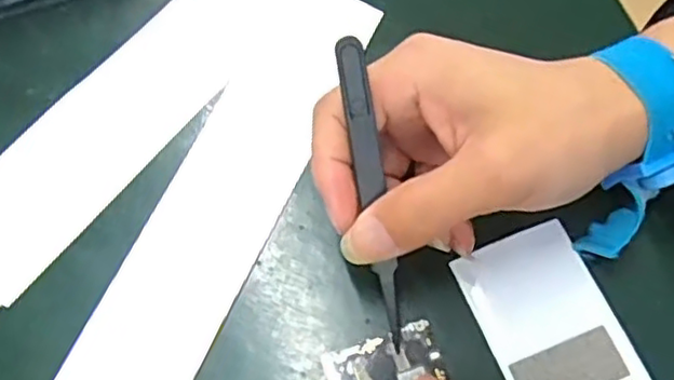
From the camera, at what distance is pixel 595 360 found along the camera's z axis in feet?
0.84

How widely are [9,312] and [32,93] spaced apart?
10.2cm

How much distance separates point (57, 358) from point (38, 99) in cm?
12.0

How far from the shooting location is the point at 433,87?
0.23 meters

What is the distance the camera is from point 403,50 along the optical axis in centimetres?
23.4

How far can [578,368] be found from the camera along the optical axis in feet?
0.84

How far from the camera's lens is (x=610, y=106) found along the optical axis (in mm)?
227

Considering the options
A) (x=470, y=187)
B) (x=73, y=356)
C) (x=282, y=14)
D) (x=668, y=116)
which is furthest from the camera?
(x=282, y=14)

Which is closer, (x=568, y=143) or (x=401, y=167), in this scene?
(x=568, y=143)

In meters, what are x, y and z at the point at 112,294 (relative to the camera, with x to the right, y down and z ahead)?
(-0.092, 0.043, 0.282)

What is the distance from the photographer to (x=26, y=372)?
10.48 inches

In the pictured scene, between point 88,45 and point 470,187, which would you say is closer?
point 470,187

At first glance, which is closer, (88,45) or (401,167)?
(401,167)

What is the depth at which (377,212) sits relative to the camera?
0.757ft

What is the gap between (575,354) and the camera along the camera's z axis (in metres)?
0.26

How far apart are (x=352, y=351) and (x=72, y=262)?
12.1 centimetres

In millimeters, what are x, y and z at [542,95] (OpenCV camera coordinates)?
(67, -31, 225)

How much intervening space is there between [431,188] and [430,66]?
4.1 cm

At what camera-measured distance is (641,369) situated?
0.26 m

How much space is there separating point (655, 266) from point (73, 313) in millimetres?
234

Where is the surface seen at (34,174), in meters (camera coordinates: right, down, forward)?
(-0.132, -0.007, 0.300)

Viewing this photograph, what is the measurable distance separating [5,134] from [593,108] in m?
0.25

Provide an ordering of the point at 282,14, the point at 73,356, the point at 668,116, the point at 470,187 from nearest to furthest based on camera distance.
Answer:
the point at 470,187, the point at 668,116, the point at 73,356, the point at 282,14
